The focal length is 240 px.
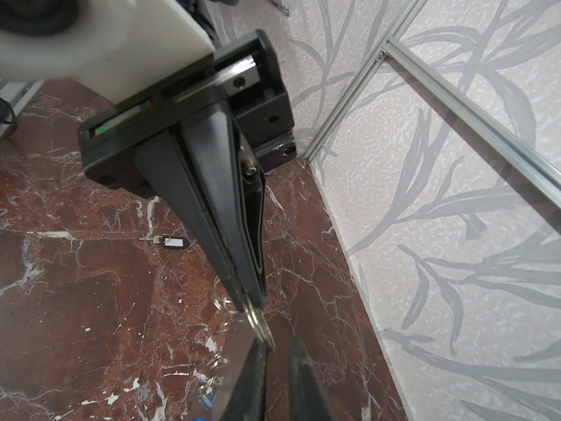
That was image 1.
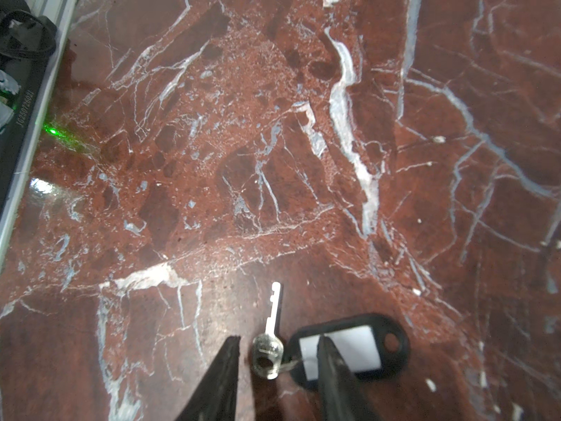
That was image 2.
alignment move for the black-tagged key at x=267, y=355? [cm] Aiming the tool tip at the black-tagged key at x=267, y=355 without moving forward requires 0.2 centimeters left and 1.0 centimeters down.
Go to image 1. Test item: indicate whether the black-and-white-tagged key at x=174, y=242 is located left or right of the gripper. To bring the tool in line with the black-and-white-tagged key at x=174, y=242, nudge it left.
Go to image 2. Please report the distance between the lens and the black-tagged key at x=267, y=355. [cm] The depth of the black-tagged key at x=267, y=355 is 10.2 centimeters.
